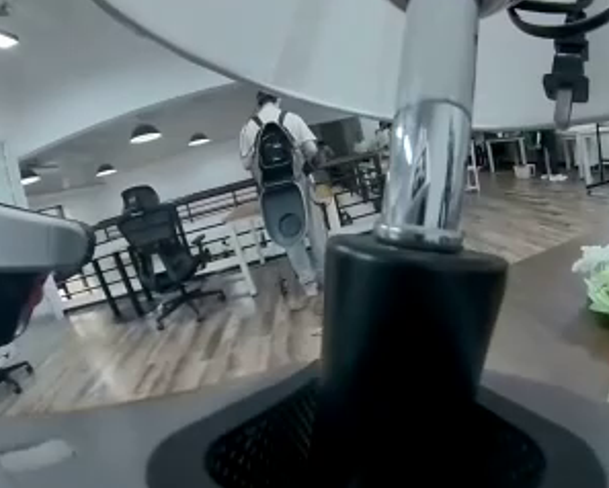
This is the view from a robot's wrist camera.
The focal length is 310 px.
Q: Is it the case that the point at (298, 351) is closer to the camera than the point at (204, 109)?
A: yes
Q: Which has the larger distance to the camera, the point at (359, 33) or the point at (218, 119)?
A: point at (218, 119)
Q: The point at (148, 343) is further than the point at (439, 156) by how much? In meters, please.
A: 2.42
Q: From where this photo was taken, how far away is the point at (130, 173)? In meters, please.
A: 5.27
